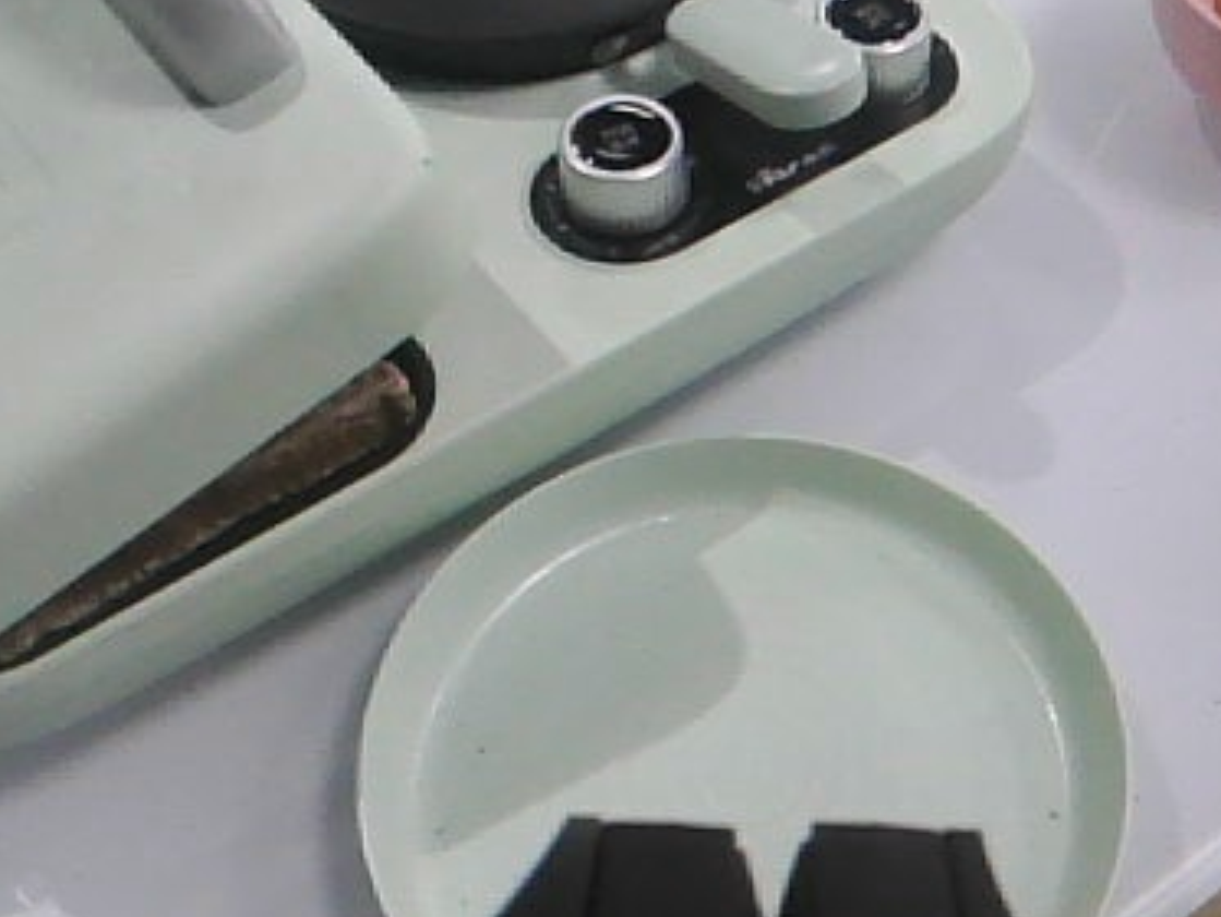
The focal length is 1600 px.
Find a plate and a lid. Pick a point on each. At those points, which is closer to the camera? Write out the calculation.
Plate: pixel (761, 640), depth: about 41.7 cm
Lid: pixel (40, 273), depth: about 33.4 cm
Comparison: 33.4 < 41.7
Answer: lid
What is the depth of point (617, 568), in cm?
42.7
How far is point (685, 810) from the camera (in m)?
0.393
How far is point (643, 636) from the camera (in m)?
0.417
